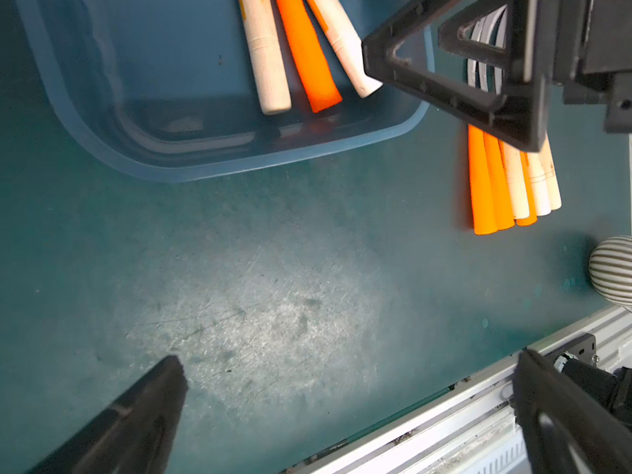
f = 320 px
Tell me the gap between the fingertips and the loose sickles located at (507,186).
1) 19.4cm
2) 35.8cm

2) 35.8cm

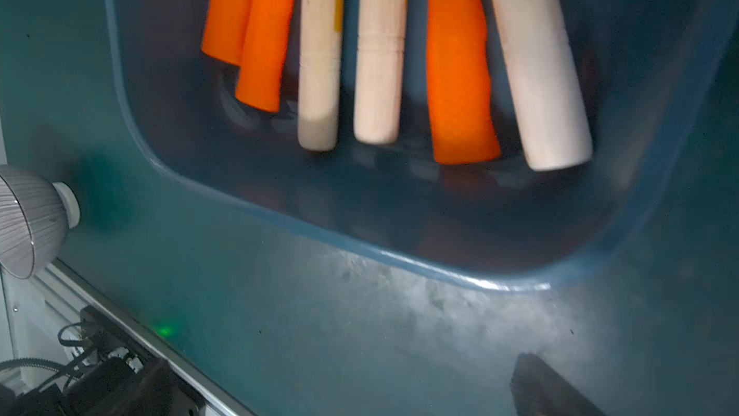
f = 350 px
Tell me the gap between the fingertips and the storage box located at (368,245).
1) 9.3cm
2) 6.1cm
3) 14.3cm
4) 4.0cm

2) 6.1cm

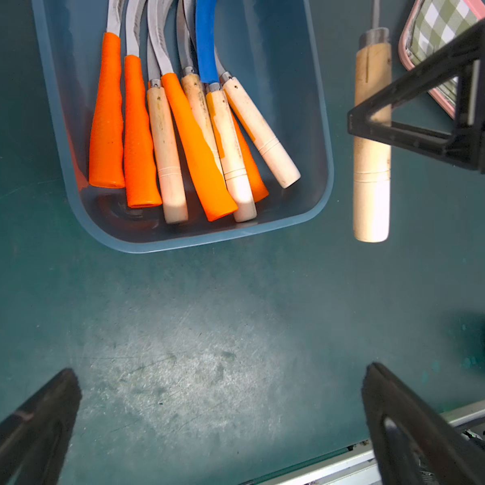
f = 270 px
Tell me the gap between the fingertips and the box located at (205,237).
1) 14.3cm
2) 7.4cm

1) 14.3cm

